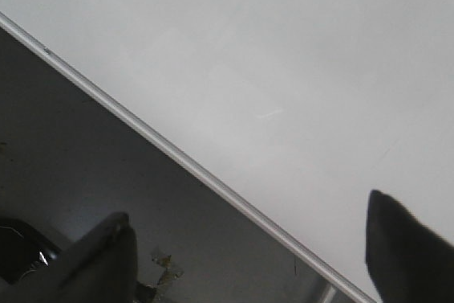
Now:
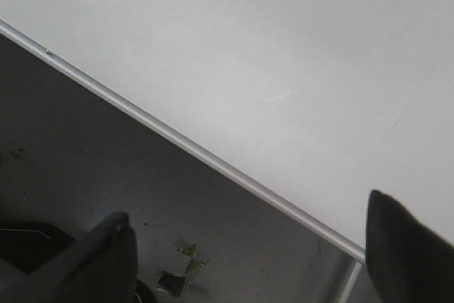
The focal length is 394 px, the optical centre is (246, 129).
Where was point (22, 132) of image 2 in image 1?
[6, 125]
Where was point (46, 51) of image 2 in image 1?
[45, 49]
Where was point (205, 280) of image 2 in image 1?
[177, 293]
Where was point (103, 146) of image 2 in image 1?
[87, 148]
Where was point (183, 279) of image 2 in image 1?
[154, 290]
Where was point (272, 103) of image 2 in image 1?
[263, 121]
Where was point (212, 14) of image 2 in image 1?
[213, 29]
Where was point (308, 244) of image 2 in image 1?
[284, 266]
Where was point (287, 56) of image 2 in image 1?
[282, 77]
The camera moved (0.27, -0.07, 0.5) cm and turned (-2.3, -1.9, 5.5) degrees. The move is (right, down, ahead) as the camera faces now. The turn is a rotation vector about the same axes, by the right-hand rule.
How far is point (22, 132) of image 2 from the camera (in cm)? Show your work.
Match in image 1: (6, 125)
Lens distortion: small
Corrected for the turn = (6, 125) rotated by (2.3, 1.9, -5.5) degrees = (23, 131)
Parallax in x = 23 - 22 = 1 px, too small to triangulate
Estimated depth: about 109.4 cm
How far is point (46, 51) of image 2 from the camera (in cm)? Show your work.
Match in image 1: (45, 49)
Lens distortion: small
Corrected for the turn = (45, 49) rotated by (2.3, 1.9, -5.5) degrees = (52, 53)
Parallax in x = 52 - 46 = 6 px, too small to triangulate
Estimated depth: about 45.3 cm
